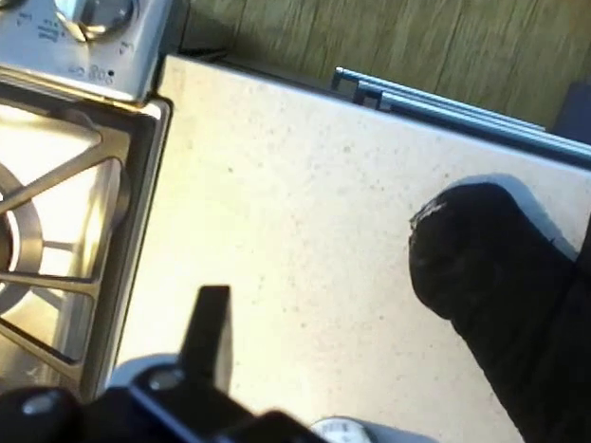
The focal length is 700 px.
depth of point (538, 91)
Use a full sentence.
=> In camera coordinates, point (538, 91) has a depth of 144.8cm.
How far away does the cooktop at (134, 228) sit from the point where this was shot? Use a full sentence.
=> The camera sees the cooktop at (134, 228) at a depth of 51.3cm.
Judging from the image, how far is the dark oven mitt at (513, 286) from point (538, 91)? Tell me briefly.
=> Straight-line distance, the dark oven mitt at (513, 286) to point (538, 91): 103.7cm.
what depth is the dark oven mitt at (513, 286) at
Use a full sentence.
=> The depth of the dark oven mitt at (513, 286) is 51.9cm.
